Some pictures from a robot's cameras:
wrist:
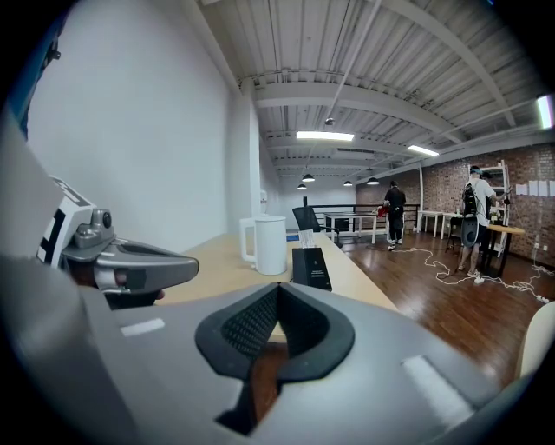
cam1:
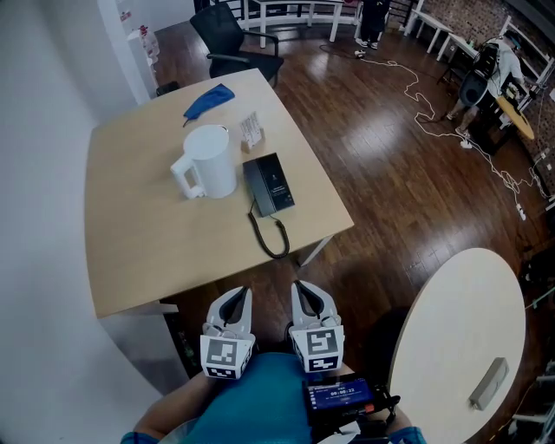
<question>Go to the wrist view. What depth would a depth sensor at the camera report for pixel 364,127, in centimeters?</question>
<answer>263.4 centimetres</answer>
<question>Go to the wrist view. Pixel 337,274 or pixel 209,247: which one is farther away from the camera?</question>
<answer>pixel 209,247</answer>
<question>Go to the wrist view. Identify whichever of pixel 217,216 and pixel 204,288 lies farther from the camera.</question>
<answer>pixel 217,216</answer>
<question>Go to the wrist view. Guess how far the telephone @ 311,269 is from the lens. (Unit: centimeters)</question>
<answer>41.5 centimetres</answer>
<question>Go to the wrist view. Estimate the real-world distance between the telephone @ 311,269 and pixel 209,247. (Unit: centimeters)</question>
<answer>73.3 centimetres</answer>
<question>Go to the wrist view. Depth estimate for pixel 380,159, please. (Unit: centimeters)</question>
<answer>375.2 centimetres</answer>
